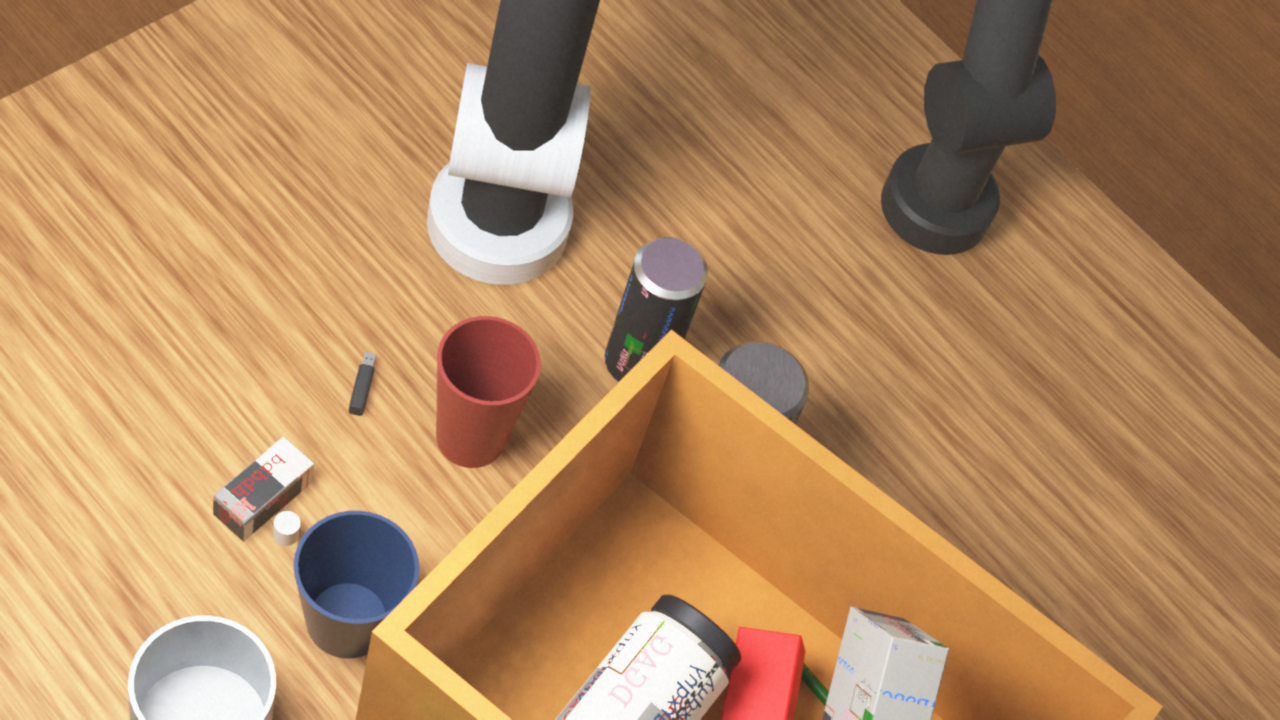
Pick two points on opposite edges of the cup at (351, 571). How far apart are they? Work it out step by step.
Physical size: about 9.1 cm
Opposite edges: (308, 631), (389, 520)
Apparent size = sqrt((389 - 308)^2 + (631 - 520)^2) = 137 px
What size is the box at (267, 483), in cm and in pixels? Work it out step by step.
Physical size: about 7.2 cm
Opposite edges: (223, 522), (303, 454)
Apparent size = sqrt((303 - 223)^2 + (522 - 454)^2) = 105 px
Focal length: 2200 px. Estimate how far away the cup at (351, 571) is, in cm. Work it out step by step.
Depth = focal length * physical size / apparent size = 2200 * 9.1 / 137 = 146.1 cm
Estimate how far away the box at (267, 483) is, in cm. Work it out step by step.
Depth = focal length * physical size / apparent size = 2200 * 7.2 / 105 = 150.9 cm
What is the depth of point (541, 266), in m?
1.665
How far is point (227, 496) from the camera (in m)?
1.503
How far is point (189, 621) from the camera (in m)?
1.401
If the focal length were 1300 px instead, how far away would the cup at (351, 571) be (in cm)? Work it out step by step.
Depth = focal length * physical size / apparent size = 1300 * 9.1 / 137 = 86.4 cm
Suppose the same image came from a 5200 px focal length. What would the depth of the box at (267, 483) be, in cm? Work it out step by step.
Depth = focal length * physical size / apparent size = 5200 * 7.2 / 105 = 356.6 cm
